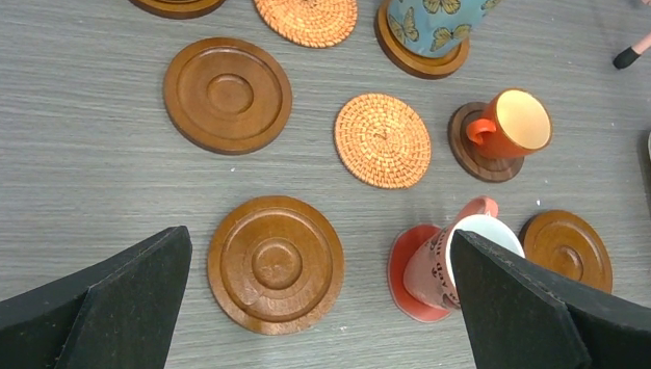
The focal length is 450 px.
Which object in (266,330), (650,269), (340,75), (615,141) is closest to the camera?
(266,330)

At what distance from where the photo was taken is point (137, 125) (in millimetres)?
364

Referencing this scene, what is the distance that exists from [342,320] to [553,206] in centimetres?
26.5

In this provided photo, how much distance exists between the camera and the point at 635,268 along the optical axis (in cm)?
48.0

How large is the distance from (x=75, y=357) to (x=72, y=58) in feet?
1.154

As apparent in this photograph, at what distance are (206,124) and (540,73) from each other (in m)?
0.396

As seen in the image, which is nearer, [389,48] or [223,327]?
[223,327]

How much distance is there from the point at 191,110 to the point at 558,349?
0.341 metres

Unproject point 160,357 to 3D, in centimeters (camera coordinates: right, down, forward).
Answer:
(-4.6, 4.8, 12.4)

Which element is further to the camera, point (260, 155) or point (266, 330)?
point (260, 155)

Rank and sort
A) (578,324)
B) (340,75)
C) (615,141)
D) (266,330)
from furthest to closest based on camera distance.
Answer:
(615,141), (340,75), (266,330), (578,324)

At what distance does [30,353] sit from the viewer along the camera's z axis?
70 millimetres

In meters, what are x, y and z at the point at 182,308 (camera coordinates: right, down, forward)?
(-0.106, 0.092, 0.333)

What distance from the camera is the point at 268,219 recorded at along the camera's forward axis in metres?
0.363

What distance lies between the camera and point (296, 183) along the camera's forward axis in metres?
0.391

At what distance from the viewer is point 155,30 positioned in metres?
0.394

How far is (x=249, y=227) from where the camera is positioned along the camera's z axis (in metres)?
0.355

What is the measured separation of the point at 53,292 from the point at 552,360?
9.7cm

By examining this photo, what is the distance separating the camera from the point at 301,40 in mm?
432

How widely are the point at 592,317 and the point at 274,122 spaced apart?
339mm

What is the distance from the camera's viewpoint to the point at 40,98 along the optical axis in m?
0.347

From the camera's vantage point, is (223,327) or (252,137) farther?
(252,137)

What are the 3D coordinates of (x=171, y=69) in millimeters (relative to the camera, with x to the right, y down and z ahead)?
(-129, -97, 375)
